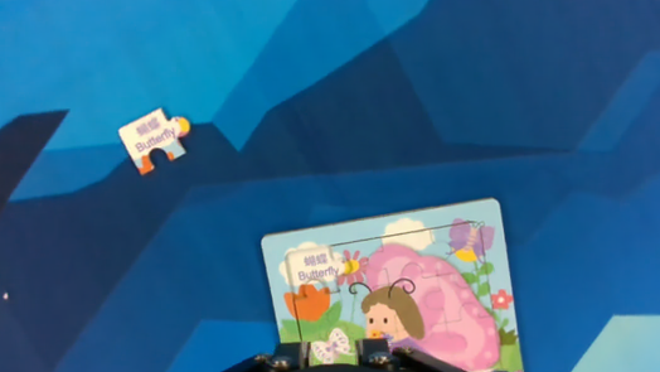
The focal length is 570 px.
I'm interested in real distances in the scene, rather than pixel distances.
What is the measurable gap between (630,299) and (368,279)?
164 millimetres

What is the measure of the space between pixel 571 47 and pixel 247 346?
0.266 metres

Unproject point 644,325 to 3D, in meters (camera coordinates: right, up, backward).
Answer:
(0.197, -0.088, -0.353)

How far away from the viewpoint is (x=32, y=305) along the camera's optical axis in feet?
1.178

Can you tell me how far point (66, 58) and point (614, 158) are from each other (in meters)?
0.329

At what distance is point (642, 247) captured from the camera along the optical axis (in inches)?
13.65

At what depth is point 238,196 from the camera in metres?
0.348

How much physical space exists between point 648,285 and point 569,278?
0.160 ft

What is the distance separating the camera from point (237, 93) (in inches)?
13.37

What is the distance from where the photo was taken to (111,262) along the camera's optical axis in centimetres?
35.5

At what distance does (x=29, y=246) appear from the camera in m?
0.354

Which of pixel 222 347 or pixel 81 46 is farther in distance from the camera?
pixel 222 347

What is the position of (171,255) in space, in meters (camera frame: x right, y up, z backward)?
(-0.098, -0.043, -0.353)

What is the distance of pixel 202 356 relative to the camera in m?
0.361

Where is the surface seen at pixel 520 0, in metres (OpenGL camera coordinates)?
(0.110, 0.106, -0.330)

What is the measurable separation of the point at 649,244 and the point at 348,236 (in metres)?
0.184

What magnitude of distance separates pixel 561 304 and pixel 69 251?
0.307 metres

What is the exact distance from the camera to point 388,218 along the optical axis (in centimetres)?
34.5

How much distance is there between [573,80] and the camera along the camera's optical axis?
0.335 meters
